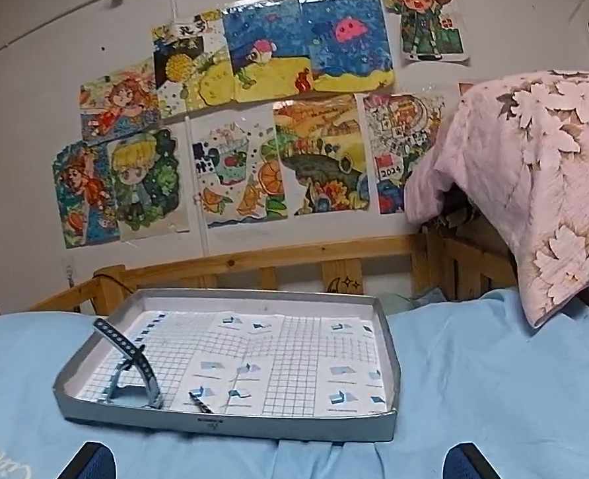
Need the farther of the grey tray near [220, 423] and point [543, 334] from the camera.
My answer is point [543, 334].
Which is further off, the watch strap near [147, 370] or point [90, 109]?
Point [90, 109] is further away.
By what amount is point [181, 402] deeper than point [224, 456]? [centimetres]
Close to 6.4 centimeters.
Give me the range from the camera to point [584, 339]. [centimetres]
Looks like 33.1 centimeters.
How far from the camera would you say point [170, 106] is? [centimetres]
Point [170, 106] sits about 122.7 centimeters away.
